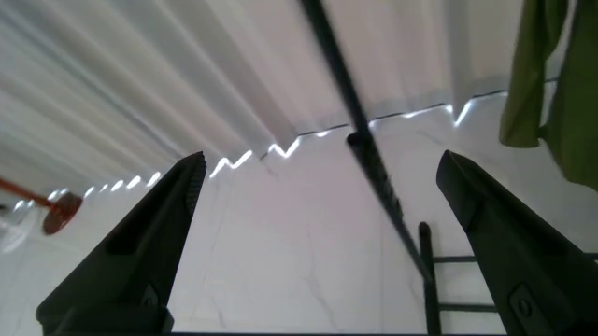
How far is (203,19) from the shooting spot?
106.6 cm

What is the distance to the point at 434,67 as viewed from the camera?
1.132 meters

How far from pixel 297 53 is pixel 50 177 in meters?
1.988

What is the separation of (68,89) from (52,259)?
4.184 ft

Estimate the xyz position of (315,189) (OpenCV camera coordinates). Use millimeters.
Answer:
(81, 95, 1363)

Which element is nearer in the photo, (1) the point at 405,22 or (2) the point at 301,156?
(1) the point at 405,22

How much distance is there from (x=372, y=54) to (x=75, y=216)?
225.9 centimetres

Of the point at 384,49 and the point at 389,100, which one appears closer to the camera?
the point at 384,49

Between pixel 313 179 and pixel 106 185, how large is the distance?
1.555 m

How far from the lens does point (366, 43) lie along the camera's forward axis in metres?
1.097

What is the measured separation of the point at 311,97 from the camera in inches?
52.60

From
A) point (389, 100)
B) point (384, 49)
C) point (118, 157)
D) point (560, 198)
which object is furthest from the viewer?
point (118, 157)

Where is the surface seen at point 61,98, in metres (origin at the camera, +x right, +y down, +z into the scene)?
(-1.086, -0.324, 1.374)

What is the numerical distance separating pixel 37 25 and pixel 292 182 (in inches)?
45.16

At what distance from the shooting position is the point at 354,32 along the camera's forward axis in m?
1.070

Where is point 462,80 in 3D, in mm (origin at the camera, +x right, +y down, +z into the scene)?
(622, -331, 1127)

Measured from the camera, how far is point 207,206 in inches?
63.34

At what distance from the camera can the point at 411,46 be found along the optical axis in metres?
1.074

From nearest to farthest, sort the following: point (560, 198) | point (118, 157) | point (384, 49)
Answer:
point (560, 198)
point (384, 49)
point (118, 157)

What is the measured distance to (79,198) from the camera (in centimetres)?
225.5

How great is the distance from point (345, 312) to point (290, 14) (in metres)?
1.001

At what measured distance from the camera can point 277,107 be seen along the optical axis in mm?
1426

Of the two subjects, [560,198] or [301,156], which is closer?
[560,198]
